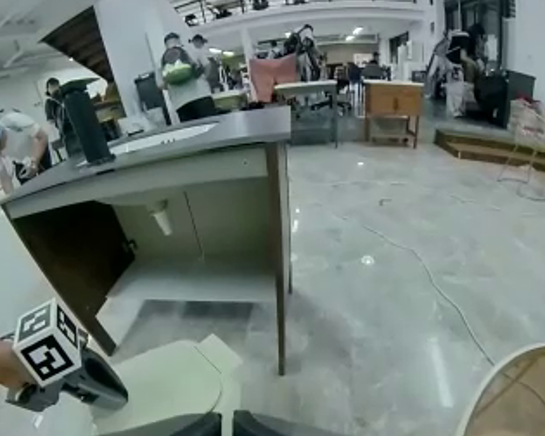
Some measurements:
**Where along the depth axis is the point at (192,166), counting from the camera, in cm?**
48.4 centimeters

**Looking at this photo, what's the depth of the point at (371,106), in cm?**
307.9 centimeters

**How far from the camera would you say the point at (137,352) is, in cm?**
92.5 centimeters

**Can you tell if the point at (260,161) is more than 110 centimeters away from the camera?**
no

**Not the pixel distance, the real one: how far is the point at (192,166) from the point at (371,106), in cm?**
314.6 centimeters

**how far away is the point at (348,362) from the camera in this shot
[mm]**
829 millimeters

